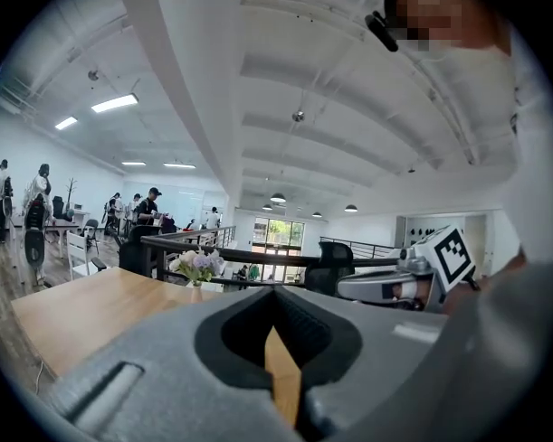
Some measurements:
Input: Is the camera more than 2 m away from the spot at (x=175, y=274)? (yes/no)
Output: No.
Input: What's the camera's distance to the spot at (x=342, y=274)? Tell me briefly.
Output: Estimated at 0.94 m.
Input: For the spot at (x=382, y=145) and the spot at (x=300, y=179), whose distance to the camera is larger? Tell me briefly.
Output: The spot at (x=300, y=179), I'd say.
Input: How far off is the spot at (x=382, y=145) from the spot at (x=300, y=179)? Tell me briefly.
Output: Somewhere around 3.27 m.
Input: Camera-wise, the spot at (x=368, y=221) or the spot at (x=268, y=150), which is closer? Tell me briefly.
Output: Looks like the spot at (x=268, y=150).
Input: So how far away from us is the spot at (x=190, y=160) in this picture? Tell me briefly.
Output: About 4.37 m.
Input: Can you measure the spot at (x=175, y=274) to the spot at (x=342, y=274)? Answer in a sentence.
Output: That's roughly 1.26 m.
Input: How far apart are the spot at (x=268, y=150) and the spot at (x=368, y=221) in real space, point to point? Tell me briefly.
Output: About 5.26 m, straight-line.
